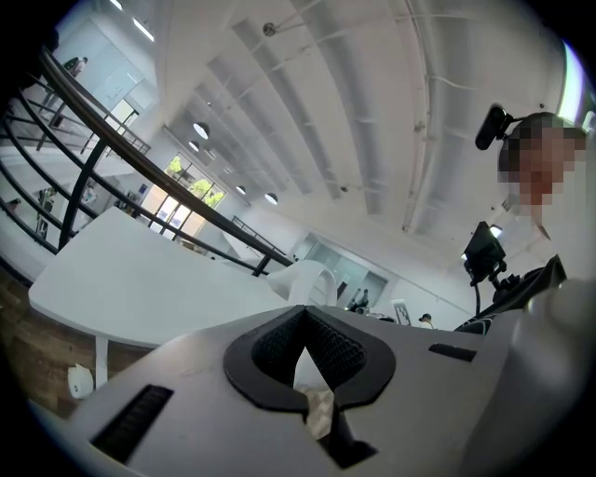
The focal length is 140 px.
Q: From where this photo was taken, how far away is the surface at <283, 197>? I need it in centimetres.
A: About 687.7 centimetres
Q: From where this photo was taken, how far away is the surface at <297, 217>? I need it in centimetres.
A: About 611.2 centimetres
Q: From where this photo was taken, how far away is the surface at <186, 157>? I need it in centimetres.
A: About 512.5 centimetres
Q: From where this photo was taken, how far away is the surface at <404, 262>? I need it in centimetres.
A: About 364.9 centimetres
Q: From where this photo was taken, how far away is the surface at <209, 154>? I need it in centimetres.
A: About 542.1 centimetres
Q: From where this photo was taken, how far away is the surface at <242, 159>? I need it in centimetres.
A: About 582.8 centimetres
